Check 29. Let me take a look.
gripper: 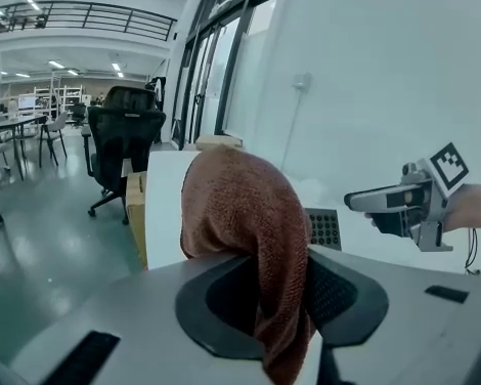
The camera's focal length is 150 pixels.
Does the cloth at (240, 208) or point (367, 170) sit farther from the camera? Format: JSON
{"answer": "point (367, 170)"}
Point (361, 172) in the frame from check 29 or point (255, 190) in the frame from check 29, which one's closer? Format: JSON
{"answer": "point (255, 190) in the frame from check 29"}
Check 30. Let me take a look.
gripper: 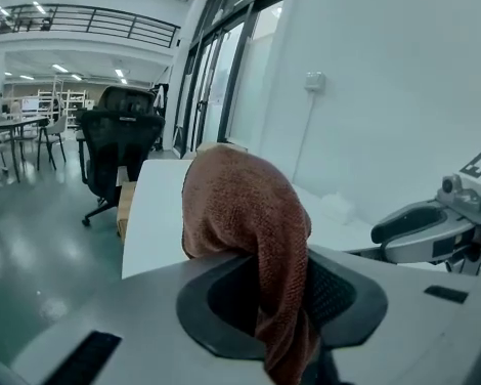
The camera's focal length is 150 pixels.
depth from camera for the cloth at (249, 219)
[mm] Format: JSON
{"answer_mm": 86}
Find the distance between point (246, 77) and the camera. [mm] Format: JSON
{"answer_mm": 1456}
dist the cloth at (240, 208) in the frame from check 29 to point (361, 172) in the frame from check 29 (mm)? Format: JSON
{"answer_mm": 639}
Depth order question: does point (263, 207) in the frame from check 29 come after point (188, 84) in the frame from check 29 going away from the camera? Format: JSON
{"answer": false}
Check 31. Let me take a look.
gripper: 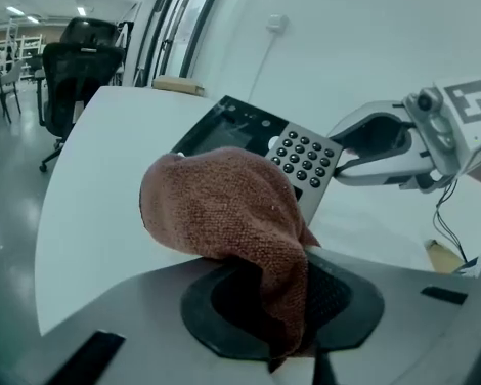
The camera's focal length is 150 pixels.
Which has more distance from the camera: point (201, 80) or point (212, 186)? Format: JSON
{"answer": "point (201, 80)"}
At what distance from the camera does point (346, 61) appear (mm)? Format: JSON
{"answer_mm": 358}
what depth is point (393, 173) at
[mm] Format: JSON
{"answer_mm": 95}
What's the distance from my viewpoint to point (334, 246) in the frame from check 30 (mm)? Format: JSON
{"answer_mm": 312}
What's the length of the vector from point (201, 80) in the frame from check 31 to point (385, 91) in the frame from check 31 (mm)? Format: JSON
{"answer_mm": 1638}
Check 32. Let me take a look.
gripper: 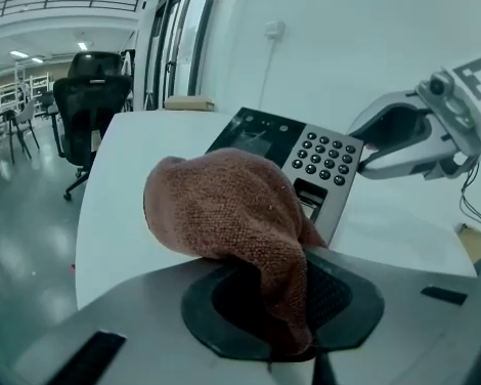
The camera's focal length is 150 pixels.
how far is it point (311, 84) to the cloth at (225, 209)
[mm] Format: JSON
{"answer_mm": 678}
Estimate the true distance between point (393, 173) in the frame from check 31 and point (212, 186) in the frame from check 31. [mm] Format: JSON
{"answer_mm": 150}
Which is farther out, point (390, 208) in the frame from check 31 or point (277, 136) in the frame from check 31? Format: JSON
{"answer": "point (390, 208) in the frame from check 31"}
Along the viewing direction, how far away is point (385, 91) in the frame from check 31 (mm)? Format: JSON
{"answer_mm": 308}
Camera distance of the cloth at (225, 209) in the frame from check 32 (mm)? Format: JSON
{"answer_mm": 76}
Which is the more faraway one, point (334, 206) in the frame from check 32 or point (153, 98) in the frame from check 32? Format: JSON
{"answer": "point (153, 98) in the frame from check 32"}
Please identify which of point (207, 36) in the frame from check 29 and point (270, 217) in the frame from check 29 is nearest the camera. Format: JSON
{"answer": "point (270, 217) in the frame from check 29"}
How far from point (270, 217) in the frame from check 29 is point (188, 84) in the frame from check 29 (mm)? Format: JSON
{"answer_mm": 3571}
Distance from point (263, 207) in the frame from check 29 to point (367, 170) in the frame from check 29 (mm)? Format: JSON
{"answer_mm": 630}
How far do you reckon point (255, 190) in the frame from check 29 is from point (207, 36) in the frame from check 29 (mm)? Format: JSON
{"answer_mm": 3555}
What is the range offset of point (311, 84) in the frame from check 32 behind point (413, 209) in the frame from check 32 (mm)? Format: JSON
{"answer_mm": 229}
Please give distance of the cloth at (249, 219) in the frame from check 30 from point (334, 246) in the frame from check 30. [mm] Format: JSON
{"answer_mm": 330}
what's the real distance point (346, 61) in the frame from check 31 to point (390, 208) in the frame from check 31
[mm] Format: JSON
{"answer_mm": 563}
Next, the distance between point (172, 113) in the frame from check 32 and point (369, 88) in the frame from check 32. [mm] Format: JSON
{"answer_mm": 881}
